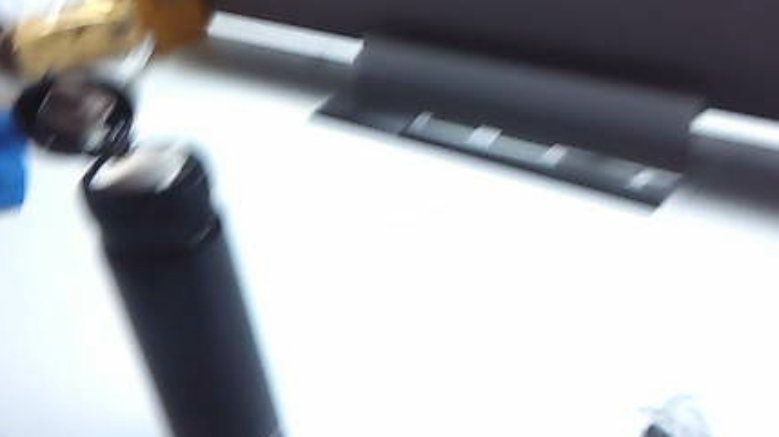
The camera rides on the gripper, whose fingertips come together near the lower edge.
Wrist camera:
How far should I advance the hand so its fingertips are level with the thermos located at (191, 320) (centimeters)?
Around 22.6 cm
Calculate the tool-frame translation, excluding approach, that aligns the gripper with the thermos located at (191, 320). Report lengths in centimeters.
Left: 9.6 cm, then down: 21.7 cm
